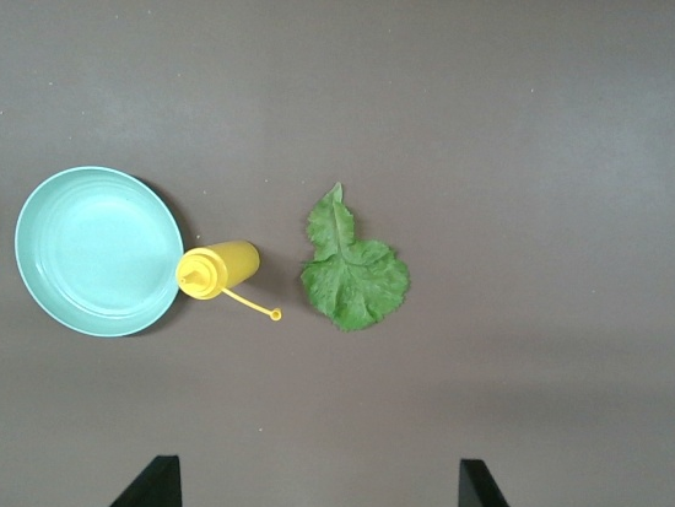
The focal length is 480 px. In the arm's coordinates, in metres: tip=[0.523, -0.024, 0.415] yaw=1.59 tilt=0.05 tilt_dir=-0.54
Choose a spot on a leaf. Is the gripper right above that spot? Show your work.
Leaf: pixel (356, 282)
Going straight down, the gripper lands at: (352, 291)
Gap right in the picture ≈ 0.005 m
Gap up in the picture ≈ 0.010 m
Picture right, in the arm's axes = (cos(yaw), sin(yaw)) = (cos(1.59), sin(1.59)) = (-0.019, 1.000)
Picture up, in the arm's axes = (-sin(yaw), cos(yaw)) = (-1.000, -0.019)
Move = gap right * picture right + gap up * picture up = 0.005 * (-0.019, 1.000) + 0.010 * (-1.000, -0.019) = (-0.010, 0.005) m
Goal = tip + move = (0.523, -0.024) + (-0.010, 0.005) = (0.513, -0.019) m
Length of the move = sqrt((-0.010)^2 + 0.005^2) = 0.011 m
Lined up (within 0.02 m)? 0.011 < 0.02, so yes
